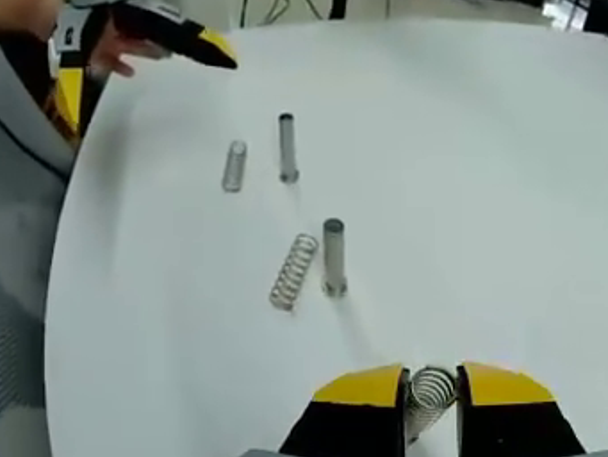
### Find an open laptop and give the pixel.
not in view

### How much larger is the depth of point (x=339, y=138) than that of point (x=113, y=299)?
4 inches

### Which lies at a shorter distance from the camera: the spring seen at (x=432, y=395) or point (x=364, y=363)?
the spring seen at (x=432, y=395)

